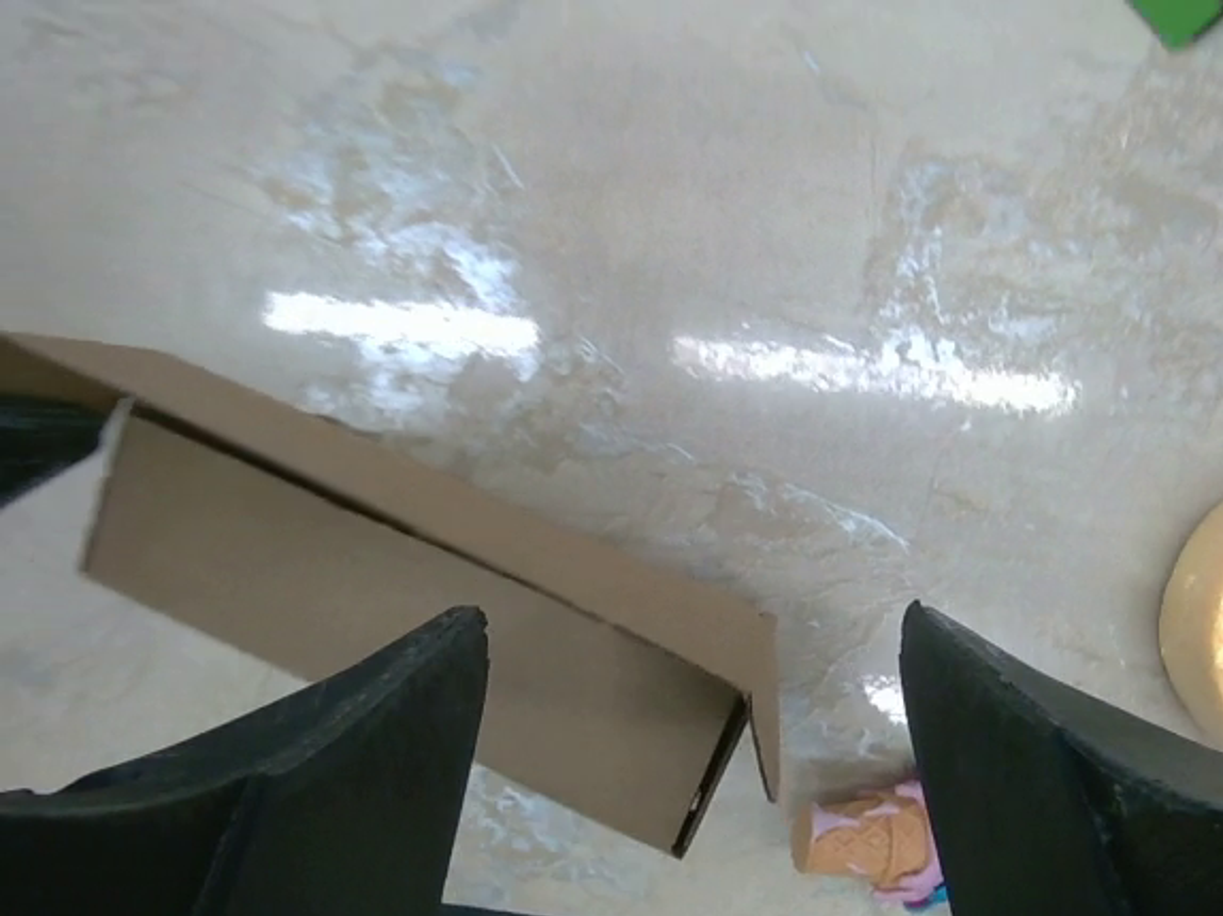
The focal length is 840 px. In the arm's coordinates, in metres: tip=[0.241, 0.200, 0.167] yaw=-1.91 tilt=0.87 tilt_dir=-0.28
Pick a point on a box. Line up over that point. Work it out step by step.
Box: at (258, 522)
Going straight down, the gripper lands at: (724, 569)
Offset right in the image ≈ -0.118 m
Offset up in the image ≈ 0.018 m
Image right, in the arm's axes = (cos(yaw), sin(yaw)) = (cos(-1.91), sin(-1.91)) = (-0.333, -0.943)
Image up, in the arm's axes = (-sin(yaw), cos(yaw)) = (0.943, -0.333)
Move = offset right × image right + offset up × image up = -0.118 × (-0.333, -0.943) + 0.018 × (0.943, -0.333) = (0.056, 0.105) m
Target = tip + move = (0.241, 0.200) + (0.056, 0.105) = (0.297, 0.305) m
Distance to move = √(0.056² + 0.105²) = 0.119 m
Lined up already (within 0.02 m)? 0.119 ≥ 0.02, so no
